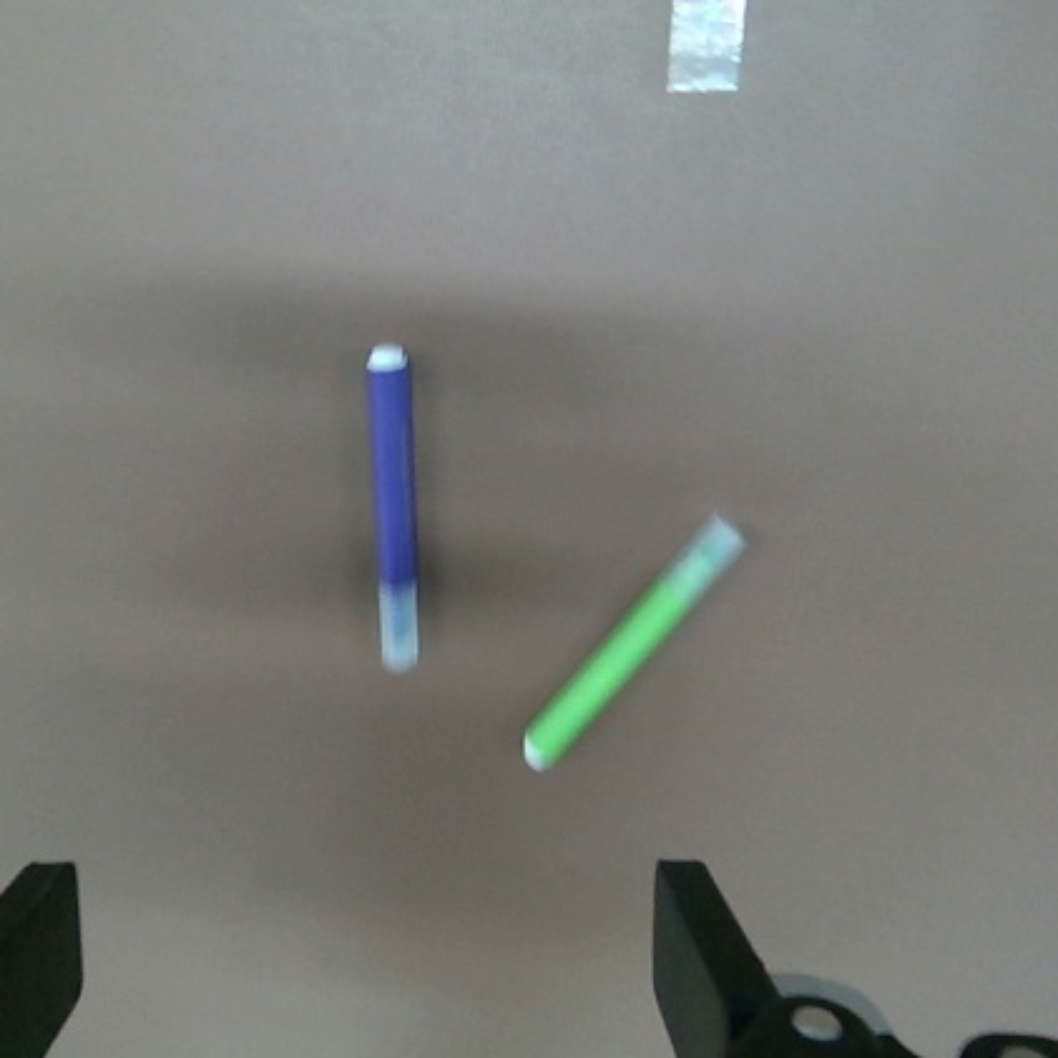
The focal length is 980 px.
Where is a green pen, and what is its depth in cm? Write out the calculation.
Location: (699, 566)
Edge pixels: (528, 761), (733, 526)
Size in pixels = √((733 - 528)² + (761 - 526)²) = 312 px
Actual size ≈ 13.2 cm
Depth = focal length × actual size / size in pixels = 980 × 13.2 / 312 = 41.5 cm
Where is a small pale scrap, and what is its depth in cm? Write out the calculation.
Location: (709, 26)
Edge pixels: (672, 43), (742, 43)
Size in pixels = 742 - 672 = 70 px
Actual size ≈ 2.4 cm
Depth = focal length × actual size / size in pixels = 980 × 2.4 / 70 = 33.6 cm
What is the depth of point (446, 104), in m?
0.340
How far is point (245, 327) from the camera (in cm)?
37.2
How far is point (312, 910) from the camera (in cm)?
46.7
